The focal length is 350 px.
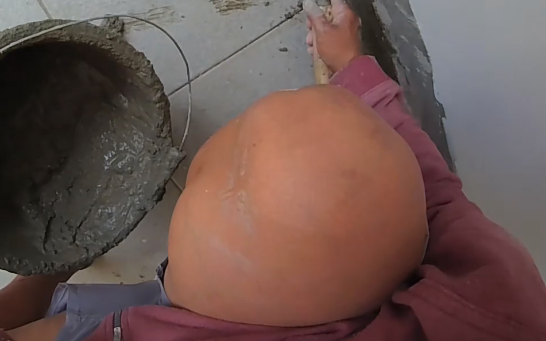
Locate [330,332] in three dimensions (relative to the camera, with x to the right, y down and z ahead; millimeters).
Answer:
(34, 92, 180)

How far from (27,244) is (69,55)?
0.237 metres

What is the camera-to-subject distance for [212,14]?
1.520 ft

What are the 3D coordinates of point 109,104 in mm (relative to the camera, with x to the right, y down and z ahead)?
(-198, -73, 391)

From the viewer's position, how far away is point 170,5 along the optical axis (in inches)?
17.19

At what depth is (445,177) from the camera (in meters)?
0.361

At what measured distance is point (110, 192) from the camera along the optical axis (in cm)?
40.9

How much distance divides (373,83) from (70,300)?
447 mm

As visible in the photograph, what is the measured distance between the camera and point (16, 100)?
33.6 centimetres

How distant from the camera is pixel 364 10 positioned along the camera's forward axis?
49.2 cm

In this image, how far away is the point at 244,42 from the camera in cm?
50.0

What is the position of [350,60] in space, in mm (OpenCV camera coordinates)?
(96, -127, 403)

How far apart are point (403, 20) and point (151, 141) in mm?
353

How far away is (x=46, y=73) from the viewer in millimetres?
346

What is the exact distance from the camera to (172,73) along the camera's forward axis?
494 mm
